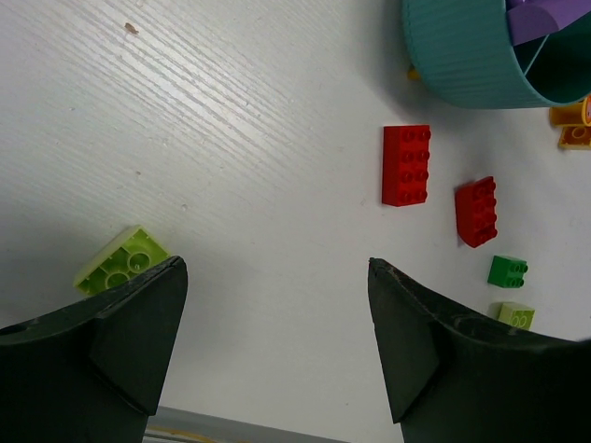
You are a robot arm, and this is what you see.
Guess how far pixel <177, 166> is from the lens. In inches, please. Round it. Answer in JSON.
=> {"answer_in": 9}
Estimate the true distance between pixel <406, 182> and pixel <432, 78>. In inches, please. Round it. Answer in JSON.
=> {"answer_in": 3}
Figure out whether pixel <328, 173> or pixel <124, 156> is nearer the camera. Answer in JSON.
=> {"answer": "pixel <124, 156>"}
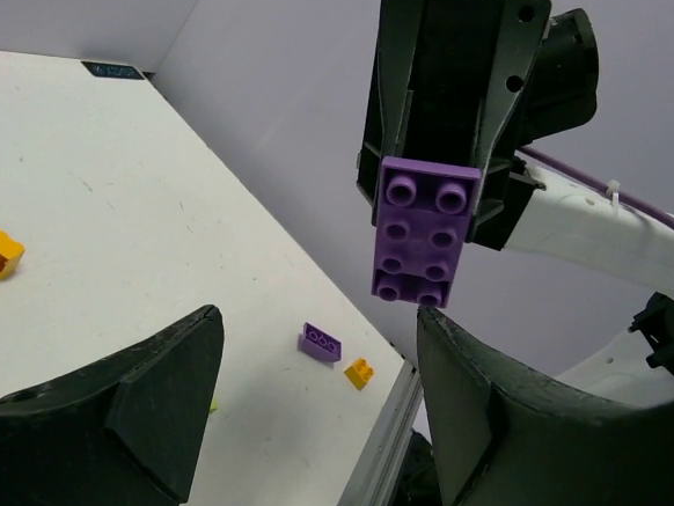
Guess how far pixel <622, 286> is from the lens. In inches, please. Round it. Answer in JSON.
=> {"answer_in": 27}
Estimate the true distance between pixel <506, 78> and pixel <410, 367>. In inches, please. Round it. Answer in JSON.
=> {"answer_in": 25}
Figure out whether pixel <506, 78> or pixel <36, 378> is nearer the camera. Answer in JSON.
=> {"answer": "pixel <506, 78>"}
